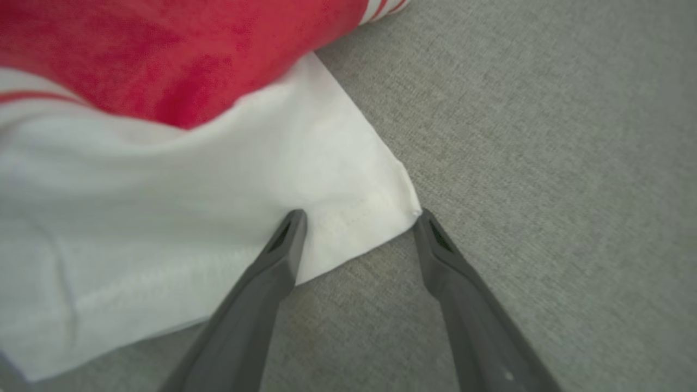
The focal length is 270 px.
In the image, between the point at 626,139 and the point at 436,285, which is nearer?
the point at 436,285

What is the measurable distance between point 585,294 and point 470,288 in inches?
2.65

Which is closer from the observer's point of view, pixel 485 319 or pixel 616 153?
pixel 485 319

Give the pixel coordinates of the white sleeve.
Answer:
(217, 190)

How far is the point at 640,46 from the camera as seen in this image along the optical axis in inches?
5.27

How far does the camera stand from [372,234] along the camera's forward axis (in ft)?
0.33

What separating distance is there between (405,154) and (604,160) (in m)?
0.09

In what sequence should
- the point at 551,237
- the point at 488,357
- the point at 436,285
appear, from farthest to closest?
the point at 551,237 > the point at 436,285 > the point at 488,357

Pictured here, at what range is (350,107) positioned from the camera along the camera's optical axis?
10.9 centimetres

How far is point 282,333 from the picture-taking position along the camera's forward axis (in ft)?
0.31

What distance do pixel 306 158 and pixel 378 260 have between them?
0.05m

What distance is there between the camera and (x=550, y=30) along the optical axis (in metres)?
0.13

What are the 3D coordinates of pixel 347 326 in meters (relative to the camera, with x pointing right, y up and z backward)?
(0.000, -0.047, -0.095)

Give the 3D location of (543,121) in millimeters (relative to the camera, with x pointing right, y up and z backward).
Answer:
(85, 32, -115)

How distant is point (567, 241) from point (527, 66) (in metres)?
0.08

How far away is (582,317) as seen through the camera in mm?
99

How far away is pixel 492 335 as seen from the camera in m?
0.06

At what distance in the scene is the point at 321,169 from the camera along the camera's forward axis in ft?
0.33
